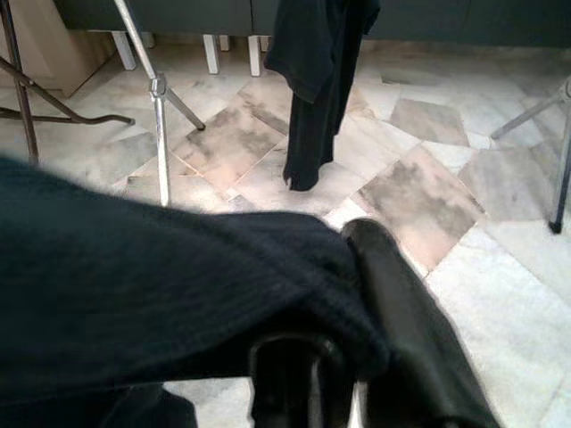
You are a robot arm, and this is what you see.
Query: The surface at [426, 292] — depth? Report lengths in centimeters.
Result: 7.0
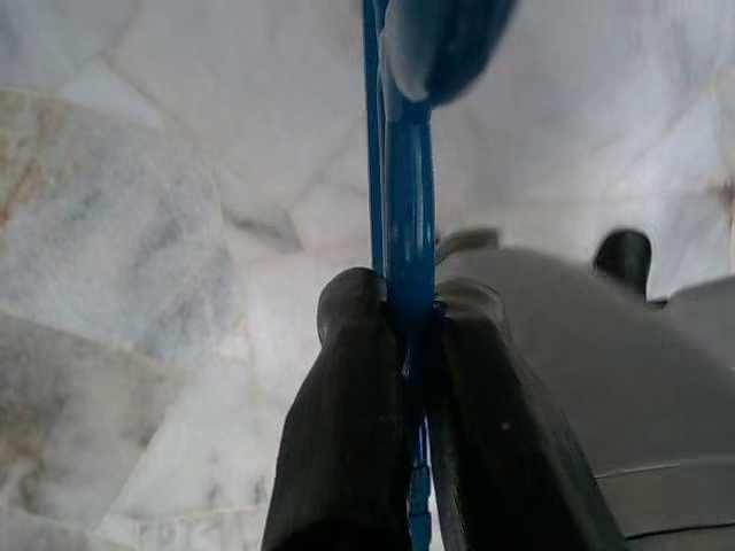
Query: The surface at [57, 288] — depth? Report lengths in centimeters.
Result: 66.0
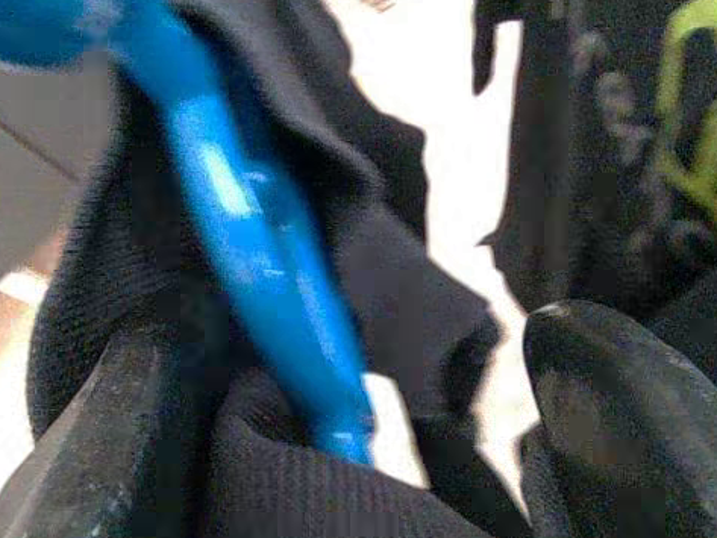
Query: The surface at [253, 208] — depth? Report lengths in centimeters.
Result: 9.4
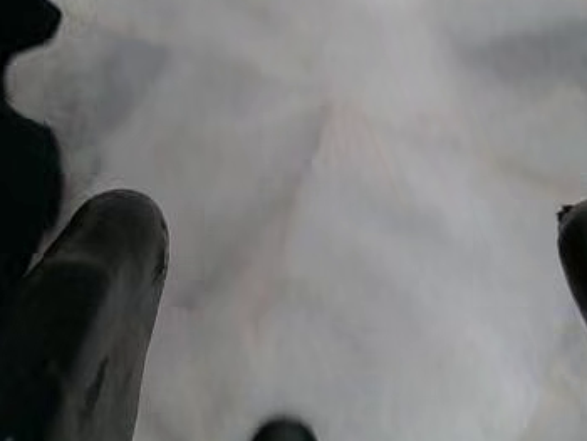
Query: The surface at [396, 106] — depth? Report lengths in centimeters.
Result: 63.9
